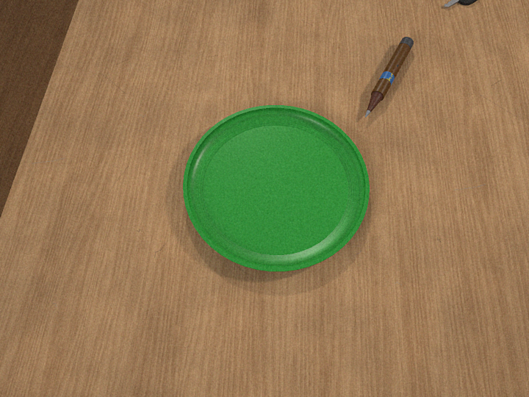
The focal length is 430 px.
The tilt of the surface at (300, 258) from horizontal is 24°.
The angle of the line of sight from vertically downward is 25°.
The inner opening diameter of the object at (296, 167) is 161 mm.
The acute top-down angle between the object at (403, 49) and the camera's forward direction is 29°.
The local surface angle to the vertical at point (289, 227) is 90°.
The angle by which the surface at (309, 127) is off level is 21°.
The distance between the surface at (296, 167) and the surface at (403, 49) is 180 mm.
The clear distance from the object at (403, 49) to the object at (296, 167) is 32 mm.
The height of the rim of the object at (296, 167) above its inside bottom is 11 mm.
